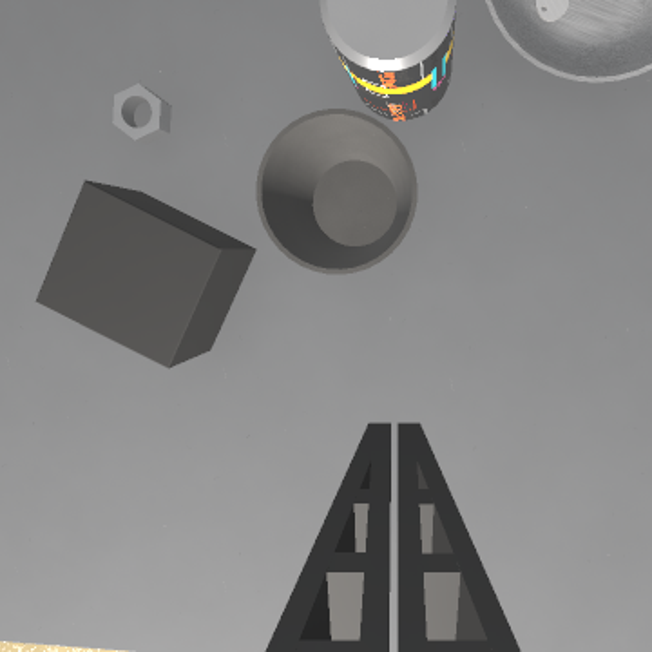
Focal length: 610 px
> Is the cup near (x=335, y=191) left or right of the robot hand?
left
> How distant is the box near (x=143, y=274) from the gripper fingertips, in m? Round it. Leave out the unit.
0.31
> Vertical misalignment, gripper frame, to the can near (x=393, y=51): how much and which way, in m? Round it. Leave out the unit. Positive means down.
-0.05
> is the nut near (x=129, y=107) more right than the gripper fingers
Return a boolean.
False
> What depth does the camera see the can near (x=393, y=51) at, in m? Round it. Leave out the unit.
0.29
> I'm aiming for the surface at (x=607, y=263): left or right from here?
right
> Quick check: fingertips to the cup near (x=335, y=191), along the approach axis, how far, in m? Round it. Leave out the unit.
0.33
> What's the along-axis gap between the gripper tips and the nut near (x=129, y=107), in m? Round it. Leave out the unit.
0.36
